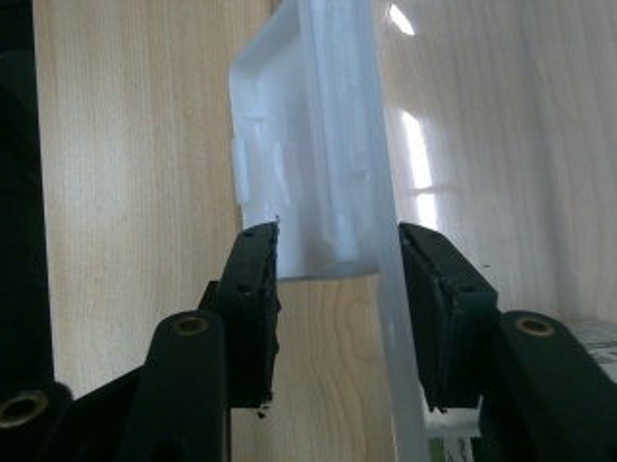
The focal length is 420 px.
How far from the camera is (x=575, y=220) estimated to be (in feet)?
0.553

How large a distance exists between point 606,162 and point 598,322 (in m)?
0.064

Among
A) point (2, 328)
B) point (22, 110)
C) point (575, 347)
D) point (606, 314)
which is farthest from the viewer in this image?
point (22, 110)

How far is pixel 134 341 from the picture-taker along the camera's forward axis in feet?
0.571

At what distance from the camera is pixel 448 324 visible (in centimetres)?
7.4

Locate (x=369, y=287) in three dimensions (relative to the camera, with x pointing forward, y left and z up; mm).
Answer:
(170, -24, -23)

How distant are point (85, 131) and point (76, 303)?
7.5 centimetres

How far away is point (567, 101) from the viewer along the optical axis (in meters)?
0.173

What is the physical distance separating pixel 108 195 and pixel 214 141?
5.2 centimetres

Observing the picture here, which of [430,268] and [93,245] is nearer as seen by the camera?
[430,268]

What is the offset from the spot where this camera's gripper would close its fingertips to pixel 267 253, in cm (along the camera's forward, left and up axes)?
(-2.1, 1.6, 0.2)

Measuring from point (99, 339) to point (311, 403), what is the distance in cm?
9.3

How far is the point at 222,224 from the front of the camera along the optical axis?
0.176 m

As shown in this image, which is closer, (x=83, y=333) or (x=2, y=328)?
(x=83, y=333)

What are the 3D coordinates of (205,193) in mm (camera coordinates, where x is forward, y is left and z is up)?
(178, 44, 16)

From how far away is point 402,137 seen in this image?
0.175m

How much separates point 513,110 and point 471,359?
0.135 metres

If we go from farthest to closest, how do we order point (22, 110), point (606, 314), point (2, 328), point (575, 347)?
point (22, 110)
point (2, 328)
point (606, 314)
point (575, 347)

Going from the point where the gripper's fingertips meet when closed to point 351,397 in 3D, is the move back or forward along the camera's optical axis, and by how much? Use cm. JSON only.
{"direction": "forward", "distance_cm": 5.5}

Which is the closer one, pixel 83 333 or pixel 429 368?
pixel 429 368

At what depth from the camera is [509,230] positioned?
6.68 inches

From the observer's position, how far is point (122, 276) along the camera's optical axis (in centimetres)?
17.7

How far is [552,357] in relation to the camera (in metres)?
0.062

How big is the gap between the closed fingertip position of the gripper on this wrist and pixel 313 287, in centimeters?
6.2

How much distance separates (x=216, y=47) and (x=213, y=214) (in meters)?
0.074

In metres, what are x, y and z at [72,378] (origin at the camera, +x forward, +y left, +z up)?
(0.174, 0.099, -0.062)

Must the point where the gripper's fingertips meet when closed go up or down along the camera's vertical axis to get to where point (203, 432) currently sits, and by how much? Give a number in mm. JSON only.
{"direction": "down", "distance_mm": 17}
